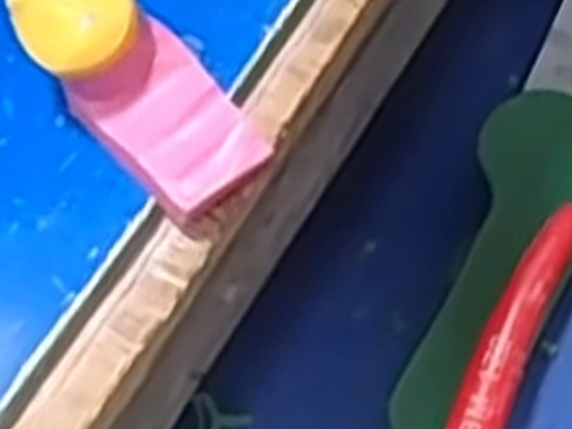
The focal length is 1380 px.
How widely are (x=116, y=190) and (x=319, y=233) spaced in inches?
5.07

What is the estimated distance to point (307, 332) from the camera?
366 millimetres

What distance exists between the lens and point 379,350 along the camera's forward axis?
363 mm

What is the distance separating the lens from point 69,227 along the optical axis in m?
0.247

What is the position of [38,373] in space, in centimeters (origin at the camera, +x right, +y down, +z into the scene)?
(-4.1, 2.7, 23.8)

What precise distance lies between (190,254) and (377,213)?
13.4cm

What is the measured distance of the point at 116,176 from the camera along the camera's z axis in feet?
0.819

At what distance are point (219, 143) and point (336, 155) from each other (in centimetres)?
5.3

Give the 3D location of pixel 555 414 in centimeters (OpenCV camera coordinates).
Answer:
(7.0, 5.2, 35.4)

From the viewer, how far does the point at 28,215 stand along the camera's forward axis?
249mm

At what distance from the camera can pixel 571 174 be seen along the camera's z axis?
0.361m

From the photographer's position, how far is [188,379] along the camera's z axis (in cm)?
27.7

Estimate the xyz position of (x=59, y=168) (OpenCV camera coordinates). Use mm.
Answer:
(-39, -8, 253)

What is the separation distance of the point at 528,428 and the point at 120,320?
0.149 metres

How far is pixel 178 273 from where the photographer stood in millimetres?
245

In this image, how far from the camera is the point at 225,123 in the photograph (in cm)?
24.6
